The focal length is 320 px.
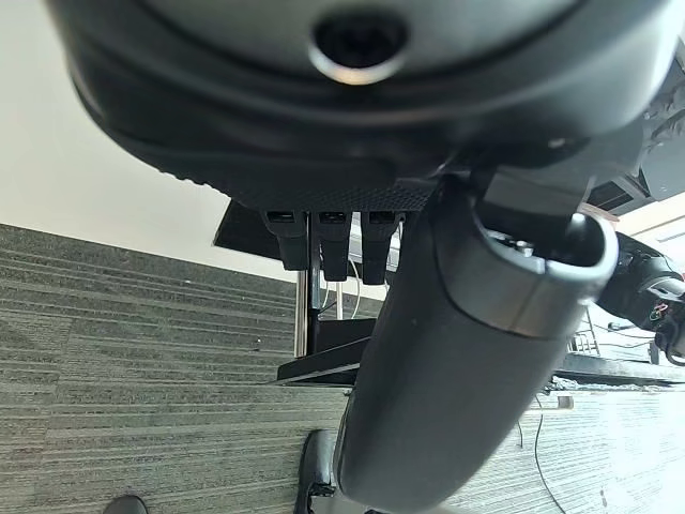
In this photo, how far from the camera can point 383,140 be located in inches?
2.12

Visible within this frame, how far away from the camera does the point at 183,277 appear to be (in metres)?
0.658

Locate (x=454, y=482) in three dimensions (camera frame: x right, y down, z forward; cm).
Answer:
(2.3, 5.2, 7.9)

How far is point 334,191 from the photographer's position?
0.071 metres

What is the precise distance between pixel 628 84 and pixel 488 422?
0.063m

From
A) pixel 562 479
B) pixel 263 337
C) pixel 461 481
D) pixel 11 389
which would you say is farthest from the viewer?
pixel 562 479

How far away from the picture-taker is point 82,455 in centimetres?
50.8

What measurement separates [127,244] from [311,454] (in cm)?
57.4

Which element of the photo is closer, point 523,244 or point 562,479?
point 523,244

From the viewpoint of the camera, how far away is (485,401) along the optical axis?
0.213 ft

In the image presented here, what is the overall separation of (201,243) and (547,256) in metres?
0.704

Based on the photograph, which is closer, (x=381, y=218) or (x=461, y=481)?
(x=461, y=481)

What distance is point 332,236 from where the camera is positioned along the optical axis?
0.441 ft

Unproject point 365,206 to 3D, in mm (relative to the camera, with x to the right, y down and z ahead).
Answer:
(2, -16, 79)

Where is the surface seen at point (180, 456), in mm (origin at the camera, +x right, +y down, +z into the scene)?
(-315, 331, 571)

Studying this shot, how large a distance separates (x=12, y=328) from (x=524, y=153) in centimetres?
74.6

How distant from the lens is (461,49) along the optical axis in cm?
4.3

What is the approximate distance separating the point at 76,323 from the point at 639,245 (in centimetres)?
81.7

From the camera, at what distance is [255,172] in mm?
64

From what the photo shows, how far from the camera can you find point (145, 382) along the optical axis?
0.576 meters

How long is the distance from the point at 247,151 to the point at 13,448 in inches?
27.90

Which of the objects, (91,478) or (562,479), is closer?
(91,478)

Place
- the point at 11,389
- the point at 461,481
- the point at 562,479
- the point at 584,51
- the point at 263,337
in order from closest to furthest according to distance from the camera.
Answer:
the point at 584,51, the point at 461,481, the point at 11,389, the point at 263,337, the point at 562,479
